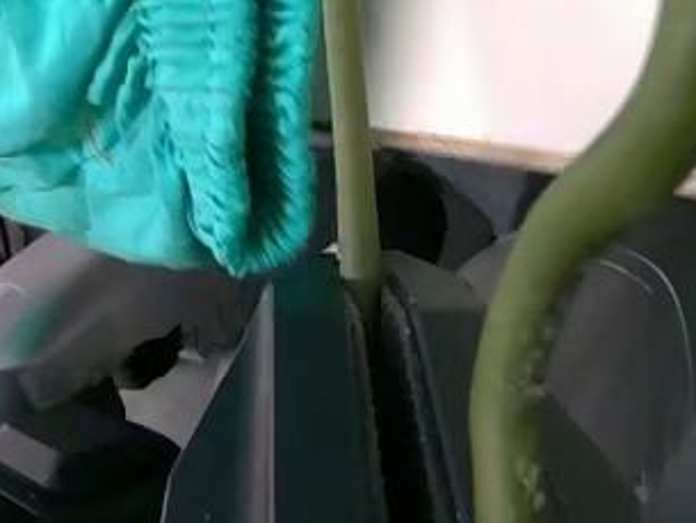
[INFO] the spot at pixel (247, 407) camera depth: 71mm
[INFO] nearer of the spot at pixel (71, 284) and the spot at pixel (446, 19): the spot at pixel (446, 19)
[INFO] real distance the spot at pixel (446, 19) to the spot at pixel (452, 135): 16mm
[INFO] depth of the spot at pixel (452, 135): 127mm
